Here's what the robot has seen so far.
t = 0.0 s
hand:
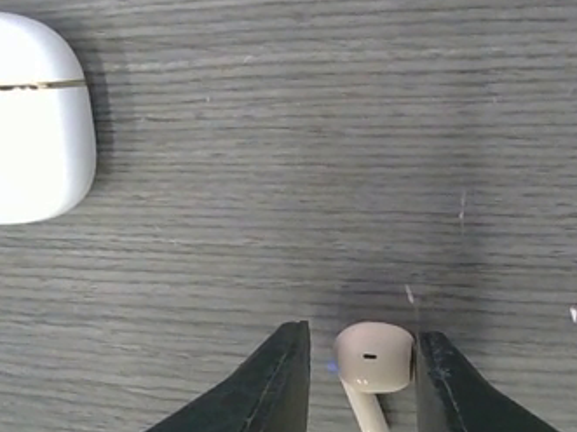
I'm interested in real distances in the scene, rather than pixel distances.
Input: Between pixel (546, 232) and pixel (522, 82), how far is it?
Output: 30 mm
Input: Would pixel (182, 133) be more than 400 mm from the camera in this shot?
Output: no
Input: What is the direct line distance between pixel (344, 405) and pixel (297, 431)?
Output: 38 mm
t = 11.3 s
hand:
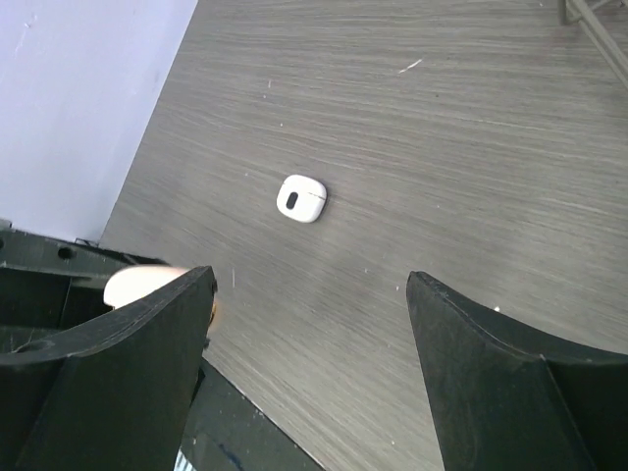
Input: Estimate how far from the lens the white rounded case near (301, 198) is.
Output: 381 mm
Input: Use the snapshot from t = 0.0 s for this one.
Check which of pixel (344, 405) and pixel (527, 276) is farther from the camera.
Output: pixel (344, 405)
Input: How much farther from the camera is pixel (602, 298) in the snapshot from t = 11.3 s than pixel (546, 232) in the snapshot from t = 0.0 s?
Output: 120 mm
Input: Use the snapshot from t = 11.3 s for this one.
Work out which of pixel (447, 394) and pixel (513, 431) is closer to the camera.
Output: pixel (513, 431)
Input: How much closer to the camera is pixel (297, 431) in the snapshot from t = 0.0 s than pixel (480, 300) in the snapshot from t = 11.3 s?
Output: 171 mm
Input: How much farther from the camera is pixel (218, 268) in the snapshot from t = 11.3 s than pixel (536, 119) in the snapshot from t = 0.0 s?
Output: 332 mm
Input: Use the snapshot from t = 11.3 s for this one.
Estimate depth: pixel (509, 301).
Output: 281 mm
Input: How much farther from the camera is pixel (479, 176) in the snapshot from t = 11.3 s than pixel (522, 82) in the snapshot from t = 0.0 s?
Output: 185 mm
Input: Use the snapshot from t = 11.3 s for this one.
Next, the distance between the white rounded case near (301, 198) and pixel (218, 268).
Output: 150 mm
